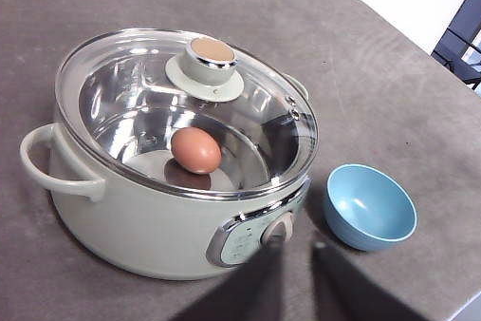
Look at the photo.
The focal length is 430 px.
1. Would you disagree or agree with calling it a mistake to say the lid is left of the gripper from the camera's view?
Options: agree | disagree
disagree
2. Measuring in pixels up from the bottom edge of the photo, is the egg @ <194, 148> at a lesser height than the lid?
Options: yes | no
yes
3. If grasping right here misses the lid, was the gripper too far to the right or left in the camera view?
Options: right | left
right
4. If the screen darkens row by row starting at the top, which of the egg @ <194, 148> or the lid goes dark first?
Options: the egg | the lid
the lid
